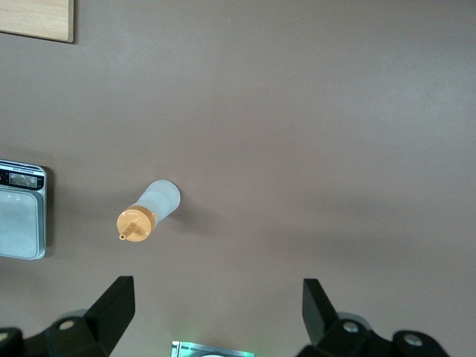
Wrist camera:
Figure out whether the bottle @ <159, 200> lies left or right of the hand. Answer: I'm going with left.
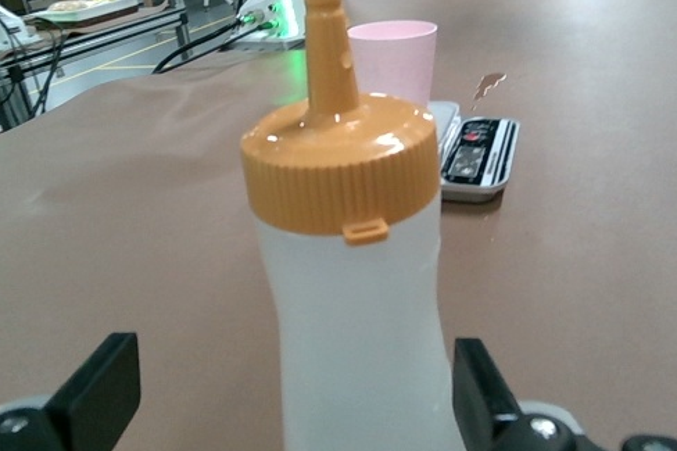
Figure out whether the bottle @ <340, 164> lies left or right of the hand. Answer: I'm going with right.
